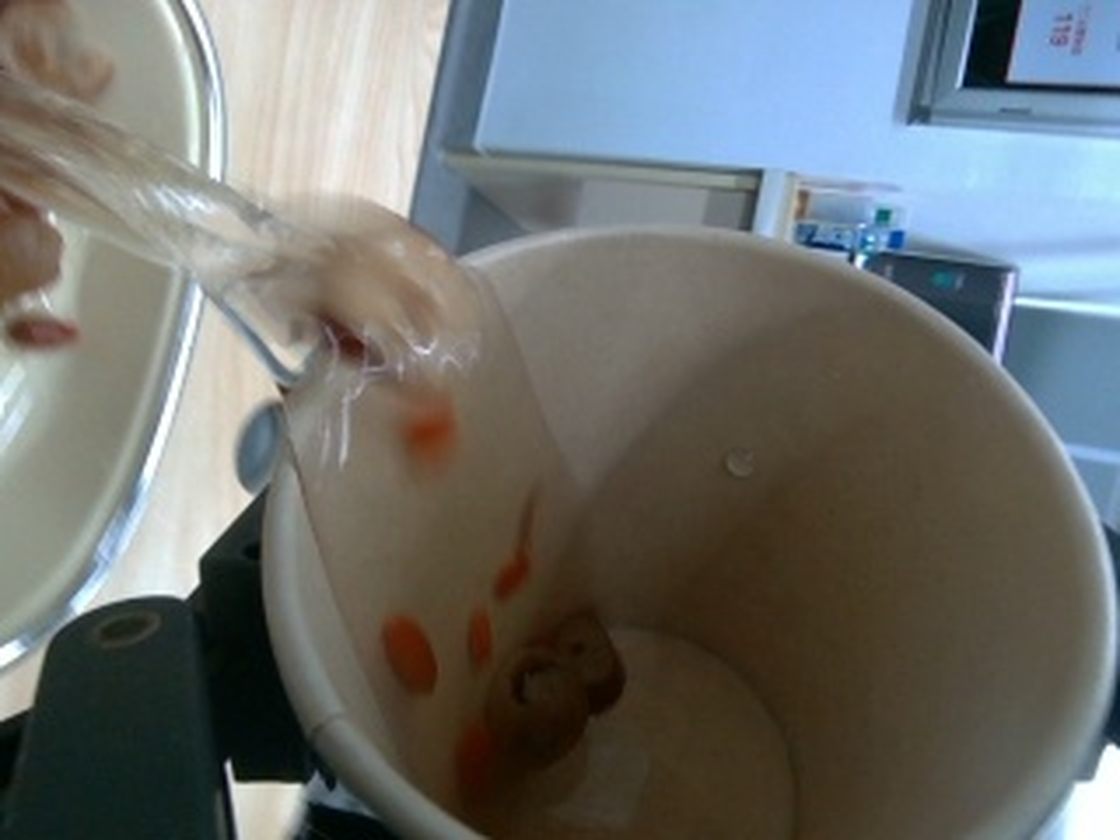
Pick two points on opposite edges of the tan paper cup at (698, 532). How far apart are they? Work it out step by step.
Physical size ≈ 7.6 cm
Edges: (267, 532), (1097, 532)
Size in the image = 1097 - 267 = 830 px
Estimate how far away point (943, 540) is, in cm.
8.8
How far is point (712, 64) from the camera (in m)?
1.44
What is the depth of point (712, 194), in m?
1.46
